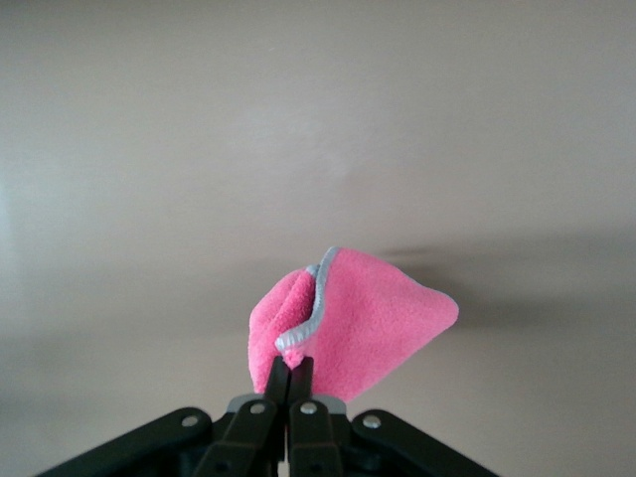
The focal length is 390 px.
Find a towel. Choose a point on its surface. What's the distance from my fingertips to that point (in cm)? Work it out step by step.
Where the fingertips would meet: at (295, 380), depth ≈ 16.4 cm
Towel: at (350, 312), depth ≈ 18.6 cm
Ahead = object depth − fingertip depth = 18.6 − 16.4 = 2.2 cm
Right of the fingertips ≈ 2.5 cm
Down from the fingertips ≈ -2.5 cm
Distance = √(ahead² + right² + down²) = √(2.2² + 2.5² + (-2.5)²) = 4.2 cm
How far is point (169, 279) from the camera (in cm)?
46.6
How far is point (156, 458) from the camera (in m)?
0.096
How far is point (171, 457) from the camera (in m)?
0.100
